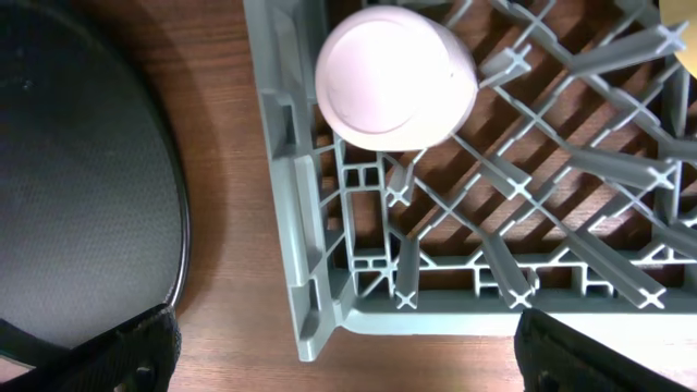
How far is the upside-down pink cup near column 394, row 76 from where the picture was taken, in cm? No need to be exact. Just the number.
14
How far back from the lens is point column 222, row 376, in cm? No need to be exact. Just the number.
33
In this picture, how far from the camera is point column 340, row 52, in cm? No need to be exact. Just the number.
15
what's the real distance the upside-down pink cup near column 394, row 76 to point column 39, row 346
Use cm. No need to be exact. Just the number.
46
What depth would a depth sensor at the camera report for point column 484, row 217, in cm? No need to be exact. Just the number.
25
Depth to point column 632, row 252, please. Use cm. No need to be exact. Just the number.
23
